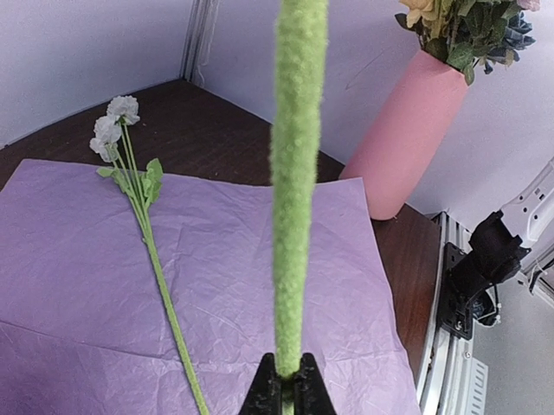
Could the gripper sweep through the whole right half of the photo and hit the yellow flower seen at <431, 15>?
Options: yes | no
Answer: yes
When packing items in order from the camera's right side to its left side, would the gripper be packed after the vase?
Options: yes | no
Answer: yes
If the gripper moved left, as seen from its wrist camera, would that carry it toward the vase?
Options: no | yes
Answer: no
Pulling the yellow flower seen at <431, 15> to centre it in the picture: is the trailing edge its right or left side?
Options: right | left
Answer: right
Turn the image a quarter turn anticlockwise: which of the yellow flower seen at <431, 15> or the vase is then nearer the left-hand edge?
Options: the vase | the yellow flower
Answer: the yellow flower
